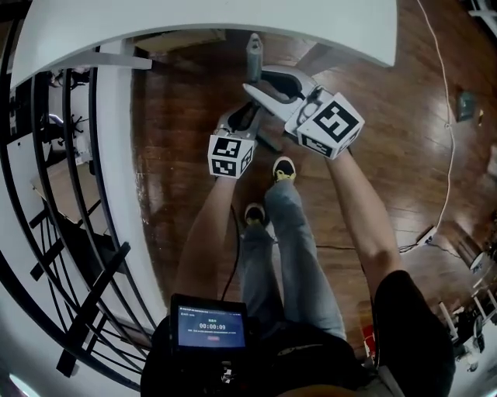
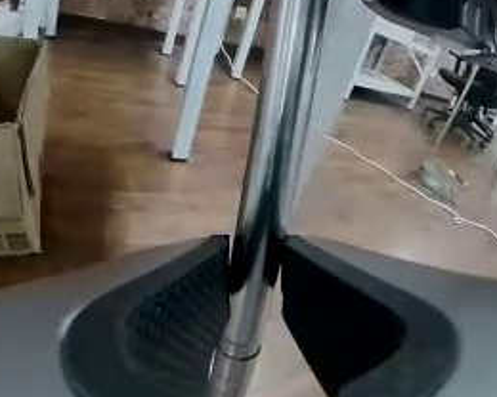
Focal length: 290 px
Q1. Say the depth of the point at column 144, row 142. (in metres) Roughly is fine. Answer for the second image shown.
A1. 0.9 meters.

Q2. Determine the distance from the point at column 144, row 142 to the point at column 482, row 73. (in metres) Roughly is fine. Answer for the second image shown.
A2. 2.6 meters.

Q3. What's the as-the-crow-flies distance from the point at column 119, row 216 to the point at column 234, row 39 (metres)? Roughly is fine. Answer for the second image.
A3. 1.8 meters.

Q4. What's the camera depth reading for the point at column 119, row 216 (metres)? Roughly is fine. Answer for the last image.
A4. 0.7 meters.

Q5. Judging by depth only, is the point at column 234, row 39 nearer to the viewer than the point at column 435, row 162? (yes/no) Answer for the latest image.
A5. No.

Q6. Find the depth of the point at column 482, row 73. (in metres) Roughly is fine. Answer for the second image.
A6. 1.9 meters.

